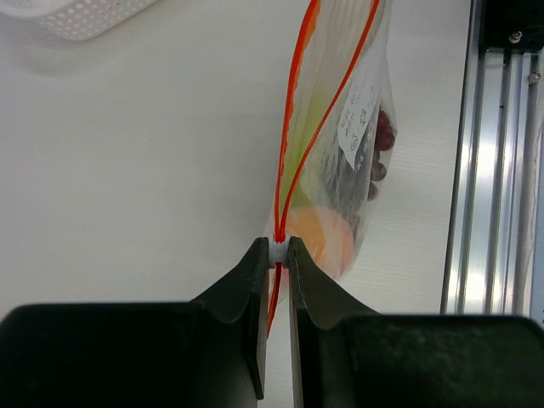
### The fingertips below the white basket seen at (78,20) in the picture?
Yes.

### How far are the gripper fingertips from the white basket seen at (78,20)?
Estimated at 41 centimetres.

